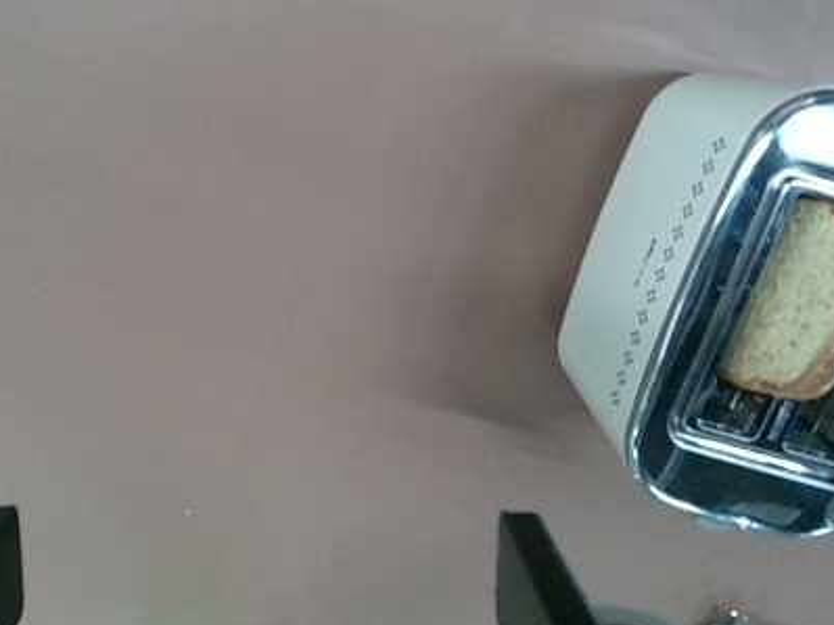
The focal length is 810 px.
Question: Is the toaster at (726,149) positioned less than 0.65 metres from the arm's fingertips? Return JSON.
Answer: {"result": true}

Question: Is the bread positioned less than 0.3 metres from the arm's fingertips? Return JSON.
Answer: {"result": false}

